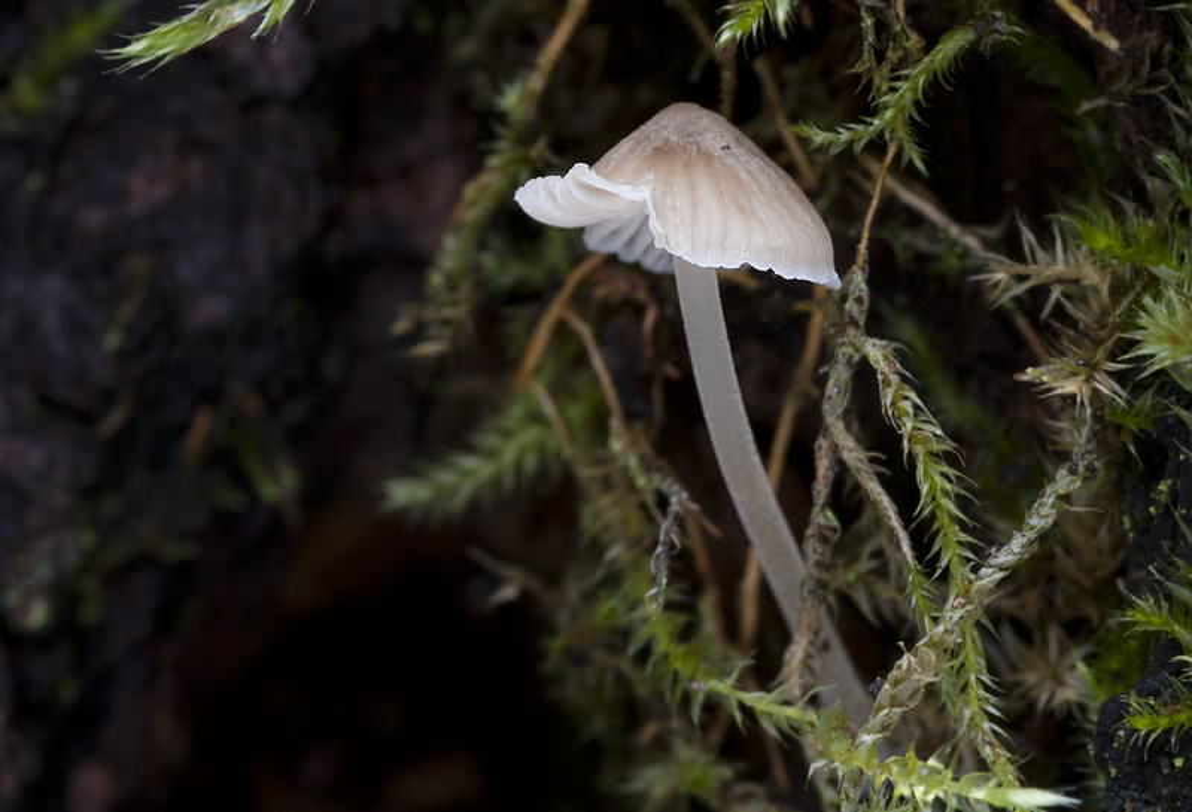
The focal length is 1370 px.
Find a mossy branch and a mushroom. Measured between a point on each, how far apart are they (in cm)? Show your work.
Mossy branch: pixel (900, 103), depth ≈ 5.9 cm
Mushroom: pixel (693, 237), depth ≈ 5.4 cm
Offset across the image ≈ 1.1 cm
Depth offset = 5.9 − 5.4 = 0.5 cm
Distance = √(offset across the image² + depth offset²) = √(1.1² + 0.5²) = 1.2 cm
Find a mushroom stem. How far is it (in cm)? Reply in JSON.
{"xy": [751, 476], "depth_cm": 6.4}
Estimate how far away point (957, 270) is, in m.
0.07
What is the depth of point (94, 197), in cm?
7.8
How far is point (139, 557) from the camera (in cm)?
8.6
